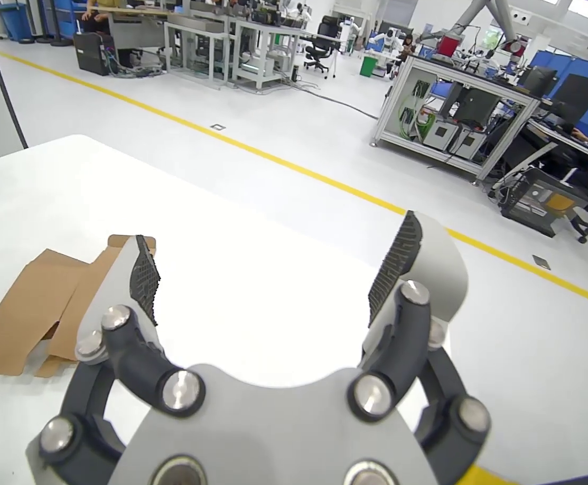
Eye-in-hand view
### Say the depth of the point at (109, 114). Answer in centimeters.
207.9 cm

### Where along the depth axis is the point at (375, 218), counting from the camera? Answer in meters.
1.845 m

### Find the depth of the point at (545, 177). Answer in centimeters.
203.1 cm

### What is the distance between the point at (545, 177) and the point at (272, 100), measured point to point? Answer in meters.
2.995 m

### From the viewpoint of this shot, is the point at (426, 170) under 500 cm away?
Yep

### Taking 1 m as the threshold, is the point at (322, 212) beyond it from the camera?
Yep

